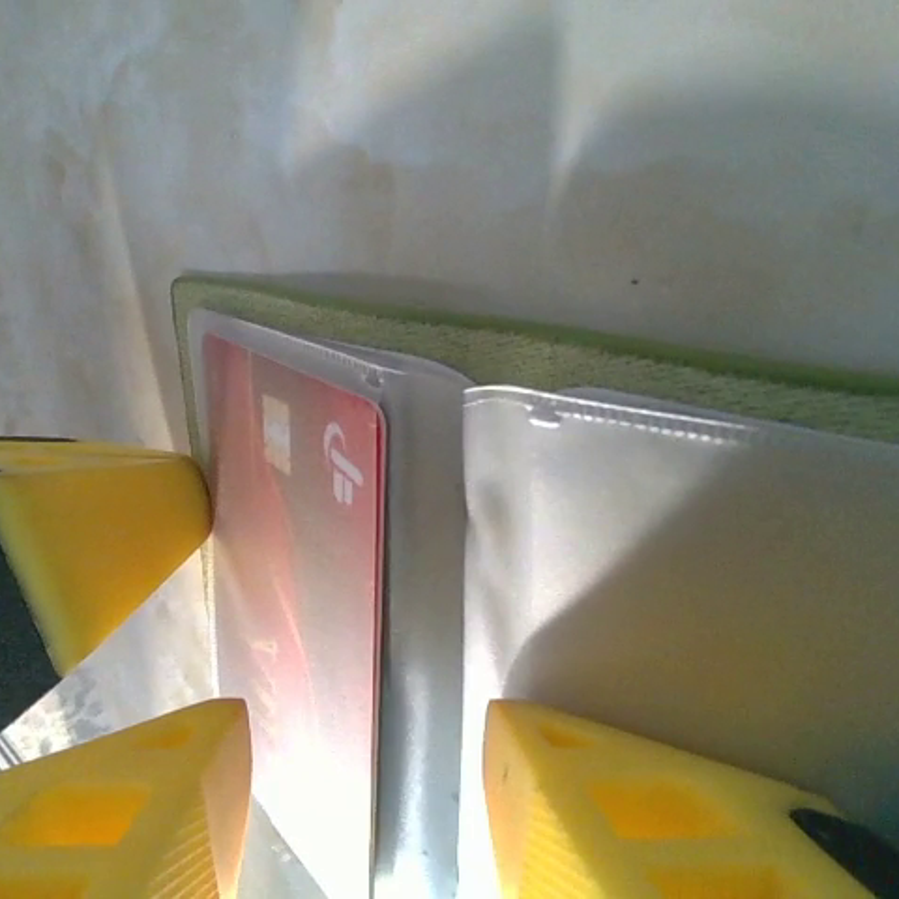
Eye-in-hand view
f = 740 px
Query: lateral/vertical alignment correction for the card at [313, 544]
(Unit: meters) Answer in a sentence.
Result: That's 0.009 m left and 0.013 m up.
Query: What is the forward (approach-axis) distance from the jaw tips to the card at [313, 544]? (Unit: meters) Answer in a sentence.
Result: It's 0.025 m.
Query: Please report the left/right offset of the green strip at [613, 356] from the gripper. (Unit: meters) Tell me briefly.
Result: Looks like 0.024 m right.
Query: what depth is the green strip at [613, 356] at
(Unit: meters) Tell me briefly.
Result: Roughly 0.075 m from the viewpoint.
